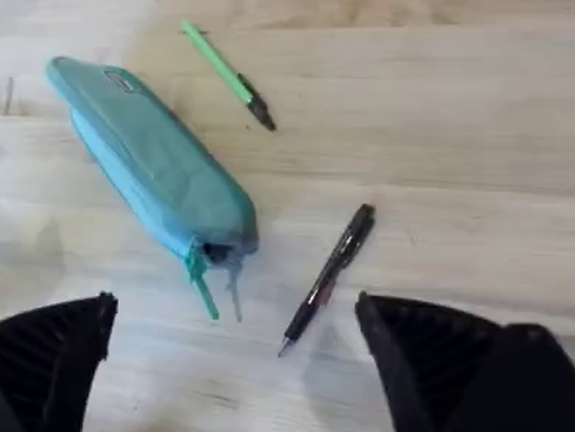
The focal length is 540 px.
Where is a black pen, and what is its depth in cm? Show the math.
Location: (333, 277)
Endpoints: (279, 356), (371, 208)
Apparent span = sqrt((371 - 279)^2 + (356 - 208)^2) = 174 px
Real span: about 14.5 cm
Distance from the camera = focal length * real span / apparent span = 540 * 14.5 / 174 = 45.0 cm
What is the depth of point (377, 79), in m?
0.46
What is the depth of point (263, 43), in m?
0.50
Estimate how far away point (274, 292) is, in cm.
46.7
